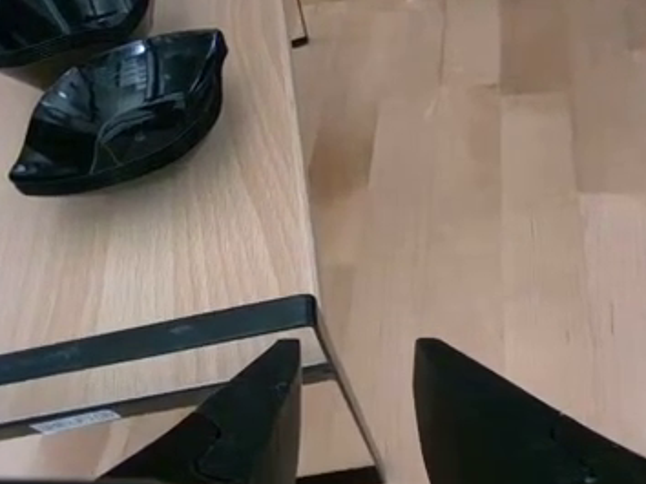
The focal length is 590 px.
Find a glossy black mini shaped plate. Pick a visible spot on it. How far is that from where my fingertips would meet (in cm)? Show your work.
Where the fingertips would meet: at (348, 369), depth: about 11.0 cm
Glossy black mini shaped plate: at (128, 110), depth: about 25.5 cm
Forward = object depth - fingertip depth = 25.5 - 11.0 = 14.5 cm
Right of the fingertips: about -8.1 cm
Down from the fingertips: about -8.6 cm
Distance = sqrt(forward^2 + right^2 + down^2) = sqrt(14.5^2 + (-8.1)^2 + (-8.6)^2) = 18.7 cm
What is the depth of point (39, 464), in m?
0.370
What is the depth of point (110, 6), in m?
0.323
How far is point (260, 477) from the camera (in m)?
0.067
